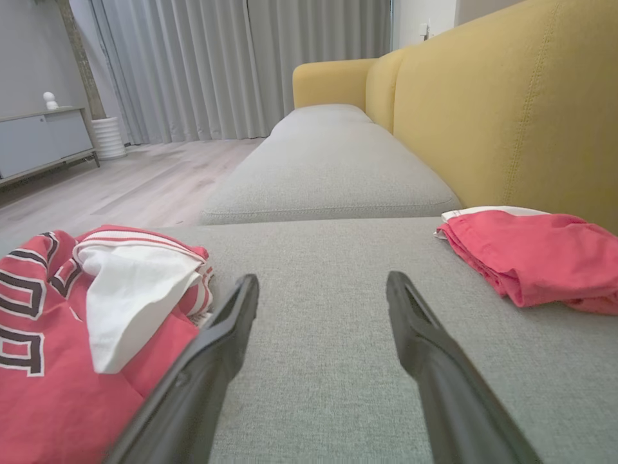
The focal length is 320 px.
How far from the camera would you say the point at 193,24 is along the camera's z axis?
10.894 ft

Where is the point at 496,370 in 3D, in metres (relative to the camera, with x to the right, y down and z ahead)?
(0.124, 0.092, 0.197)

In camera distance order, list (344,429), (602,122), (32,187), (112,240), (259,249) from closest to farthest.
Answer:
(344,429) → (112,240) → (259,249) → (602,122) → (32,187)

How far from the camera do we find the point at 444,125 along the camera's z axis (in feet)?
2.676

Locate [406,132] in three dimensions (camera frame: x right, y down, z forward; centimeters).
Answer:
(37.5, -38.0, 123.4)

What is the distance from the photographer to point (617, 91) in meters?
0.463

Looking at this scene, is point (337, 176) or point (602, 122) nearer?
point (602, 122)

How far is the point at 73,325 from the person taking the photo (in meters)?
0.180

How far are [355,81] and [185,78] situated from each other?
1.995 m

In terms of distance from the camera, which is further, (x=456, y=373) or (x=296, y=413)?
(x=296, y=413)

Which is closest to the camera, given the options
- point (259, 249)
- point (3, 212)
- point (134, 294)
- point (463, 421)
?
point (463, 421)

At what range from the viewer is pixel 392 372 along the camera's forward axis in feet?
0.663

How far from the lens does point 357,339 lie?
229mm

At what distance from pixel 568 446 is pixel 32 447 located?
0.272 meters

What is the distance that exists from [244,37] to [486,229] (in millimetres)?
3694

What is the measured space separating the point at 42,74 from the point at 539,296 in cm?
366.6

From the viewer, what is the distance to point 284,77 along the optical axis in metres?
3.496

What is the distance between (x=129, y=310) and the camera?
0.178 m

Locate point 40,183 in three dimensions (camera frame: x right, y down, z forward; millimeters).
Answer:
(-2082, -372, 2490)

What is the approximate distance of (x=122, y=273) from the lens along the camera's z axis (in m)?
0.201

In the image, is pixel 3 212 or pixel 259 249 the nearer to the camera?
pixel 259 249

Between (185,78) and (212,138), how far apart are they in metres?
0.655

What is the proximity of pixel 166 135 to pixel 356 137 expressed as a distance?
11.152ft
